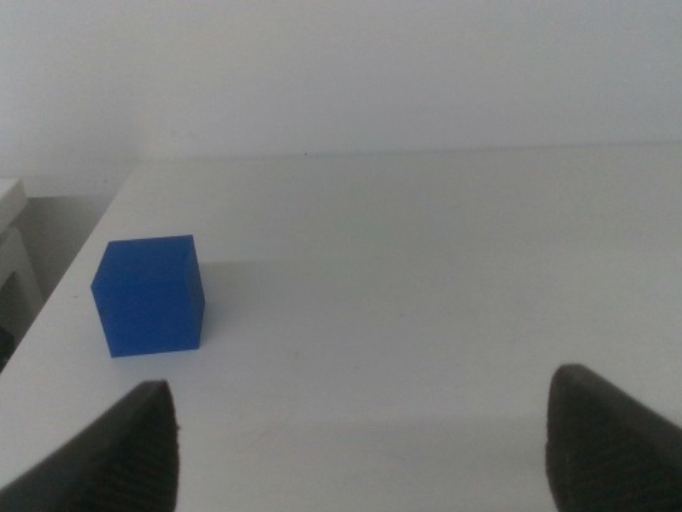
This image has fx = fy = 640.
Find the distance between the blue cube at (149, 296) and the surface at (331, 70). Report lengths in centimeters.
31.2
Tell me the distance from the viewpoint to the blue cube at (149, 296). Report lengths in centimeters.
36.6
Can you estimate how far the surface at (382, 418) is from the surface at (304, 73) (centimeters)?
36.7
